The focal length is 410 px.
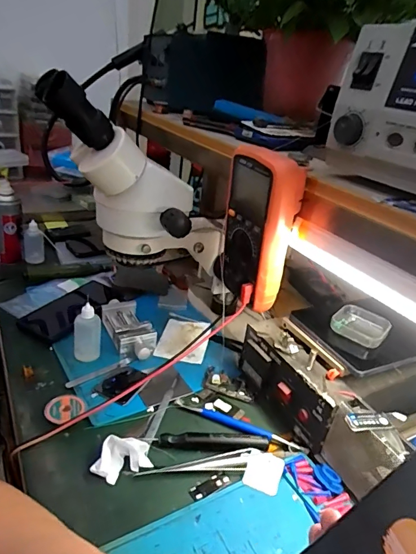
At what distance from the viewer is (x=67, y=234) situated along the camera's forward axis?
0.893 m

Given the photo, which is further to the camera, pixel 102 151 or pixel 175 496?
pixel 102 151

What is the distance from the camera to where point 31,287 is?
0.705 meters

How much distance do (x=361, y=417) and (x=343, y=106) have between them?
30.7 centimetres

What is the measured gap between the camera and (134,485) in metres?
0.411

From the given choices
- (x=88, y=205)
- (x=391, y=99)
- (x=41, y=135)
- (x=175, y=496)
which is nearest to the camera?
(x=391, y=99)

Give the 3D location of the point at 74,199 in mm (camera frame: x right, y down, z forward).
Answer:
(-342, -198, 1044)

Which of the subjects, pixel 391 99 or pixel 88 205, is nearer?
pixel 391 99

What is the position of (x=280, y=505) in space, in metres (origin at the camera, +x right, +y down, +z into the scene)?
(0.073, 0.230, 0.409)

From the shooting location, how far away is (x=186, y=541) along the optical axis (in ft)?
1.204

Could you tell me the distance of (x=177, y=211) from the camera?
0.512m

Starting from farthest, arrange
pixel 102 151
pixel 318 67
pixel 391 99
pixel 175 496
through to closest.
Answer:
pixel 318 67, pixel 102 151, pixel 175 496, pixel 391 99

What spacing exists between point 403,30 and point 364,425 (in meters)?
0.358

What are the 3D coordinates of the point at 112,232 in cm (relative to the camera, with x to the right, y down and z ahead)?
(-12.3, -5.7, 52.6)

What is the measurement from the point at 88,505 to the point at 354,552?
0.254 m

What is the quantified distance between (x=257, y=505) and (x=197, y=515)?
0.202 feet

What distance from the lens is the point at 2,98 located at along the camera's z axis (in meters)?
1.070

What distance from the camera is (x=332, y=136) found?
16.01 inches

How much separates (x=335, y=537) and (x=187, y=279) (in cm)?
59.9

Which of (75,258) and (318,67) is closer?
(318,67)

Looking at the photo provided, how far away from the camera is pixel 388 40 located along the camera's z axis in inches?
14.08

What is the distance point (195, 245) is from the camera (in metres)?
0.584

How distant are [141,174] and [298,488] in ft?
1.266
